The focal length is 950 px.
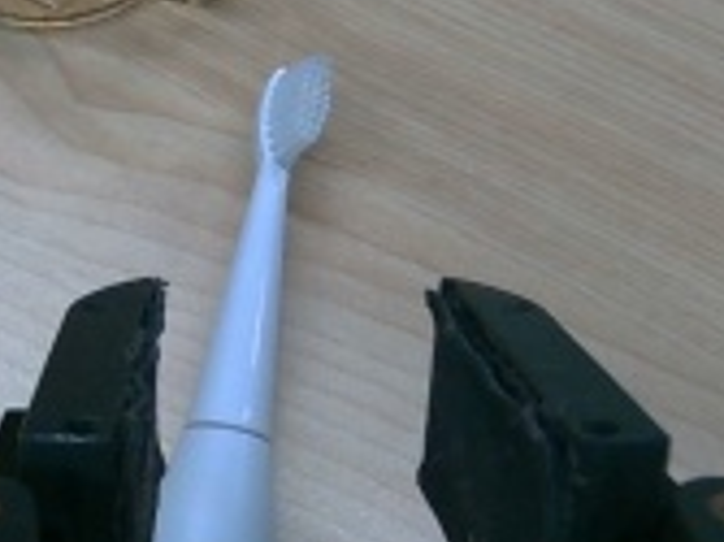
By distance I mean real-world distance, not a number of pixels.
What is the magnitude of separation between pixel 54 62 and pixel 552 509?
17.5 centimetres

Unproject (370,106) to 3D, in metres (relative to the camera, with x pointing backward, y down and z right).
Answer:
(-0.215, -0.037, 0.001)

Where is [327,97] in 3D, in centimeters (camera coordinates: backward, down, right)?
(-20.8, -3.8, -0.8)

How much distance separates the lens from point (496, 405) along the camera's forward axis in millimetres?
87

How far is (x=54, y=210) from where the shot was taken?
19.7 centimetres

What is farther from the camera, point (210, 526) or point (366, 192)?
point (366, 192)

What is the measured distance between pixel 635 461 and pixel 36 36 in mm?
185

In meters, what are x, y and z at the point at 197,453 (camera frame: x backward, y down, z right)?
(-0.166, 0.033, -0.030)

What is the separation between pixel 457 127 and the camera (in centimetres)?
21.4

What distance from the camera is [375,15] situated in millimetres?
226

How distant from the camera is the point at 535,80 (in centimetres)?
22.1

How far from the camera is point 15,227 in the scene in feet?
0.637

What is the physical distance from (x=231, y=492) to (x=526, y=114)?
10.9 centimetres

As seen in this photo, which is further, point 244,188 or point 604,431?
point 244,188

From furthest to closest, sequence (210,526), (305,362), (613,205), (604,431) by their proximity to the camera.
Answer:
(613,205) > (305,362) > (210,526) > (604,431)

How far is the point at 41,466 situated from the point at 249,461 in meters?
0.098

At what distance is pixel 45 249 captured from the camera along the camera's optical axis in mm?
193

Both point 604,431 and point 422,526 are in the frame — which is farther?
point 422,526

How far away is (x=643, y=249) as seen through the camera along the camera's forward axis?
0.205 meters

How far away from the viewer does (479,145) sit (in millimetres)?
213

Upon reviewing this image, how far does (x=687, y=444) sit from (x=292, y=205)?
9.0 centimetres

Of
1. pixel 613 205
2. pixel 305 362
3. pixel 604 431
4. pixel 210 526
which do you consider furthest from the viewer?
pixel 613 205

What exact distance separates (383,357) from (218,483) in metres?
0.044
